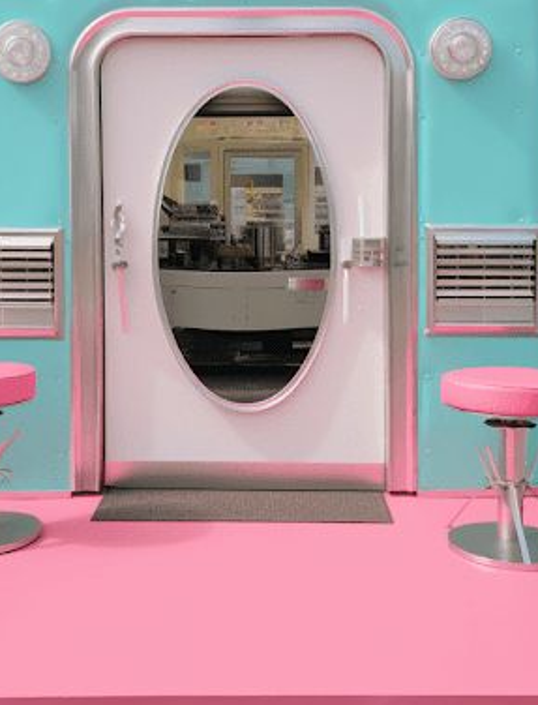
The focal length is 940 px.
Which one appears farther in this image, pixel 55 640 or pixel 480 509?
pixel 480 509

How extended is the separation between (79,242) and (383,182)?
4.27 feet

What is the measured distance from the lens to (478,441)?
158 inches

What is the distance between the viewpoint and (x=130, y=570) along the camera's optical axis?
324 centimetres

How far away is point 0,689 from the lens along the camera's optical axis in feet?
8.01

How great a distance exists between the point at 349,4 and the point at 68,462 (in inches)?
88.4

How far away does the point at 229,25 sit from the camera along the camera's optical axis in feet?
12.3

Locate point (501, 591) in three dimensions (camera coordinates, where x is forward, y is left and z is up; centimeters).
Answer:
(311, -74, -76)

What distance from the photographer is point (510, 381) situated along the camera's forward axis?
327cm

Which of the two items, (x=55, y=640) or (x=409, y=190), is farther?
(x=409, y=190)

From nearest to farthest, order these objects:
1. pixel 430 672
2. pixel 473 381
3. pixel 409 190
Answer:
1. pixel 430 672
2. pixel 473 381
3. pixel 409 190

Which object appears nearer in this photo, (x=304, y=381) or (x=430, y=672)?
(x=430, y=672)

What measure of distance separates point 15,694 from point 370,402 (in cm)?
205

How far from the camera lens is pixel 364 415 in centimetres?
405

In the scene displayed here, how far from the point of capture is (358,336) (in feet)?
13.2

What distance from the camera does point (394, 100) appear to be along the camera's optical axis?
3831mm

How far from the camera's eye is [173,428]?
4.05 m

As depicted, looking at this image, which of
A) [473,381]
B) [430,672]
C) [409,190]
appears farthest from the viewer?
[409,190]

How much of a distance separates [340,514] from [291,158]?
148 cm

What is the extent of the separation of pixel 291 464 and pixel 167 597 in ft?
3.82

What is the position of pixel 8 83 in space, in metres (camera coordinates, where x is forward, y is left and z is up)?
(3.76, 1.08, 1.11)

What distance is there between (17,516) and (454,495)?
5.88 ft

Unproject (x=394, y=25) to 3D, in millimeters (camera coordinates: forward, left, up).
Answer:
(3774, -519, 1346)
